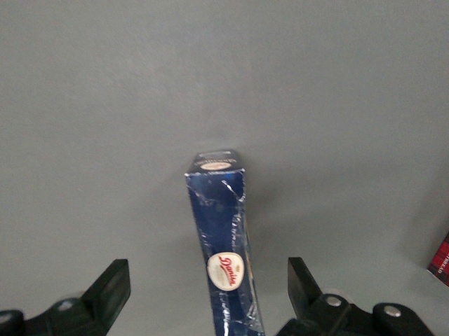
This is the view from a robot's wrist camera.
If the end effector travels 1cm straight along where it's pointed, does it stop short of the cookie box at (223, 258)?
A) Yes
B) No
A

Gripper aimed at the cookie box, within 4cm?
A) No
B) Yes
B

